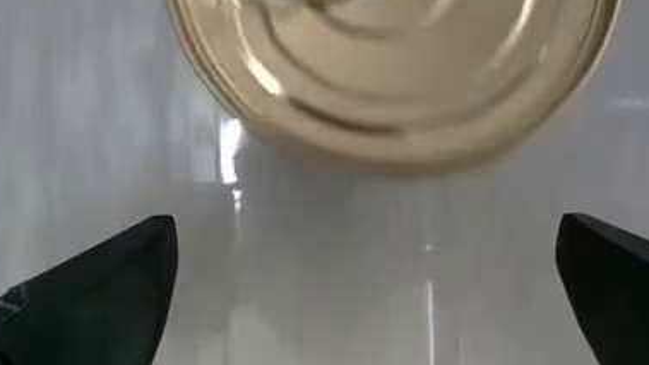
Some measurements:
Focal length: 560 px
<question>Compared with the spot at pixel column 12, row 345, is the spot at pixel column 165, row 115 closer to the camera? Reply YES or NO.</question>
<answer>NO</answer>
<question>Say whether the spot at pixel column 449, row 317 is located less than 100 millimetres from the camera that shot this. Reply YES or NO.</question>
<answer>NO</answer>
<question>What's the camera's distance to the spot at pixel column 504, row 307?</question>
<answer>150 millimetres</answer>
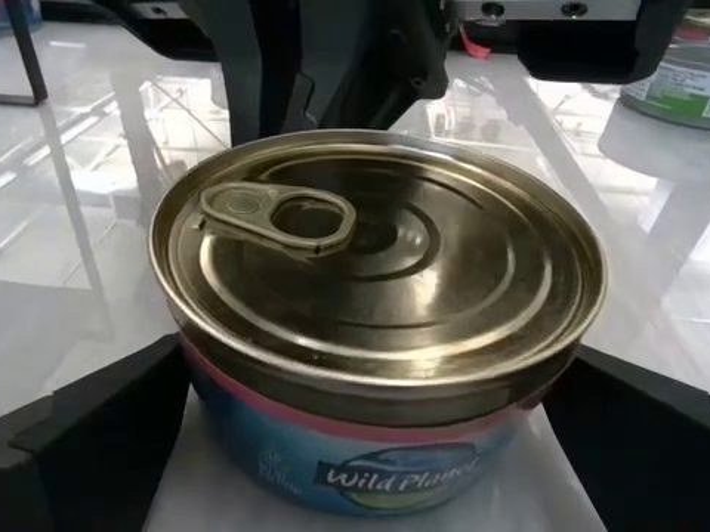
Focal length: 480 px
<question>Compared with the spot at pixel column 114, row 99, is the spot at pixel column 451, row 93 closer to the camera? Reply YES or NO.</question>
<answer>NO</answer>
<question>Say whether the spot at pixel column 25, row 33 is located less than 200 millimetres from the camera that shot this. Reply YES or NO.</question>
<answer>NO</answer>
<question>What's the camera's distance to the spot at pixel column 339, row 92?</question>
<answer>123 millimetres</answer>
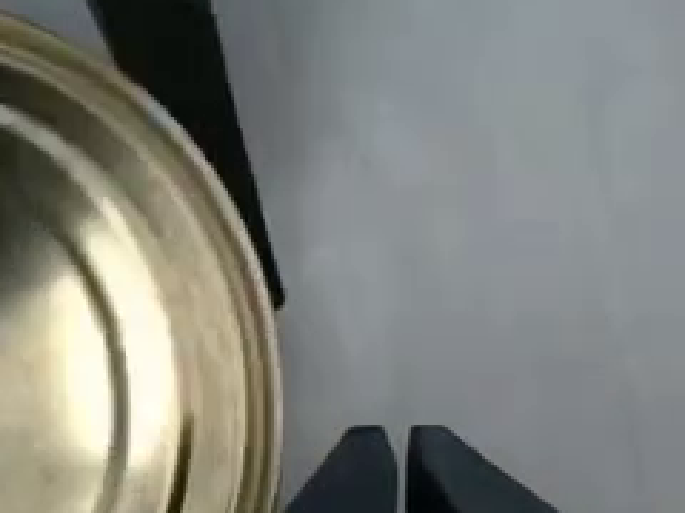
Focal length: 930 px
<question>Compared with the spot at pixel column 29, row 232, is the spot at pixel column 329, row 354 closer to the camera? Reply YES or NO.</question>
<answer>NO</answer>
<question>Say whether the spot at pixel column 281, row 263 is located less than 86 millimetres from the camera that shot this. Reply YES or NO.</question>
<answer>NO</answer>
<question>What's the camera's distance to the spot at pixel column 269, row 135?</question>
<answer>149 millimetres</answer>
